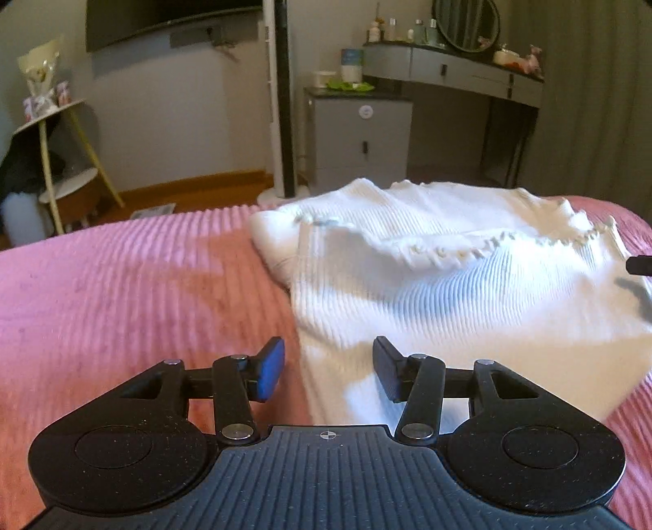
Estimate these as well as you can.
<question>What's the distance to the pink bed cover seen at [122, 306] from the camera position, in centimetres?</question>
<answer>21.0 cm.</answer>
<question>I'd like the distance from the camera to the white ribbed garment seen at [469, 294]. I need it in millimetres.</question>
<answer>187 mm.</answer>
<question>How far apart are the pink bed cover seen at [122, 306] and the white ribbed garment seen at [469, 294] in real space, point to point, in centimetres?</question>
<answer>26.4 cm.</answer>
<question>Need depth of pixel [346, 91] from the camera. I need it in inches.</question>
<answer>43.3 in.</answer>
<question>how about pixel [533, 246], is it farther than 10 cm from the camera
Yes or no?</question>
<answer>Yes.</answer>
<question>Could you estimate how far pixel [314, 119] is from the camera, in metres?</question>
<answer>1.060 m.</answer>
